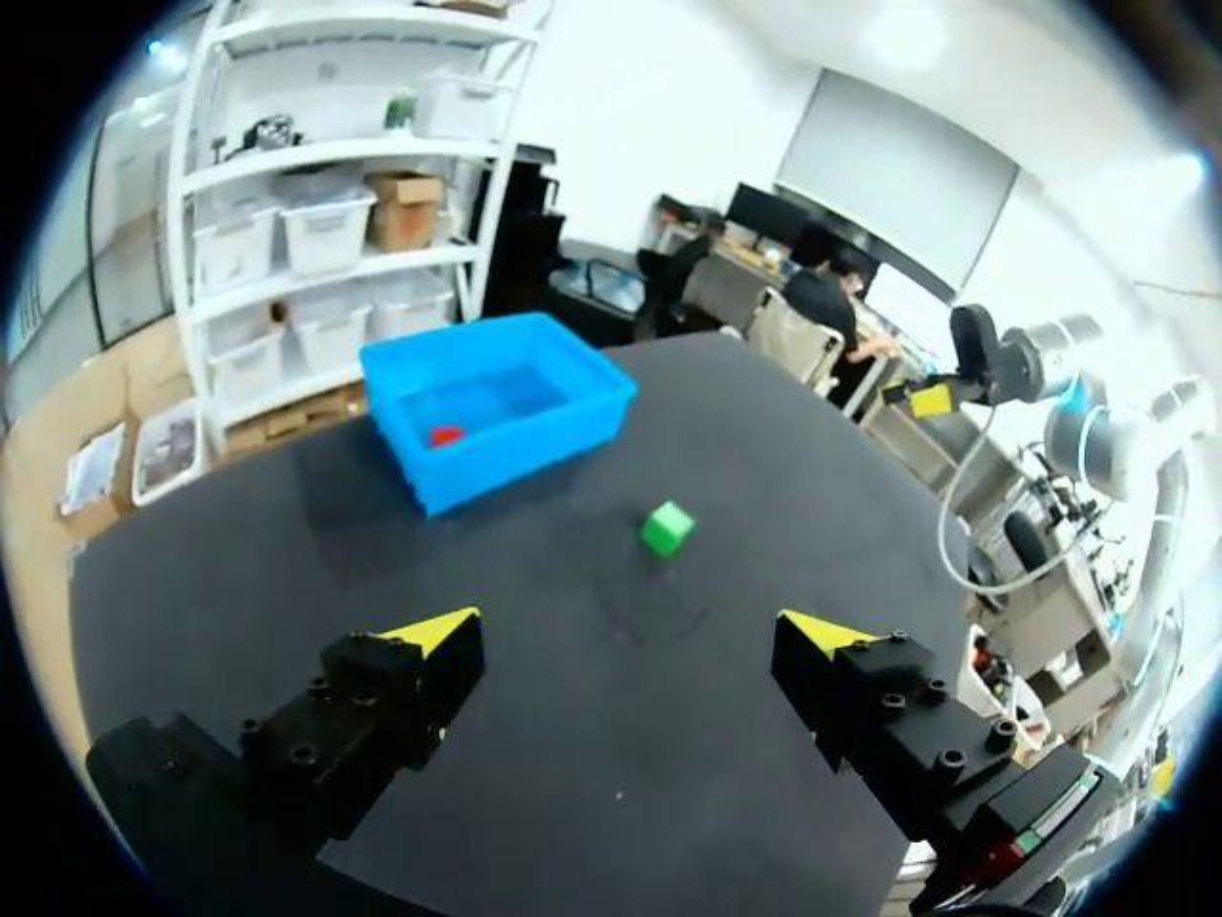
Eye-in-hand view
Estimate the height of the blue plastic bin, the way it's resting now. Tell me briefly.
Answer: It stands 0.071 m high.
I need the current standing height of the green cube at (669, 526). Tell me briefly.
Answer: It's 0.029 m tall.
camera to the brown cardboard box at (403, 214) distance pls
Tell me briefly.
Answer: Roughly 0.949 m.
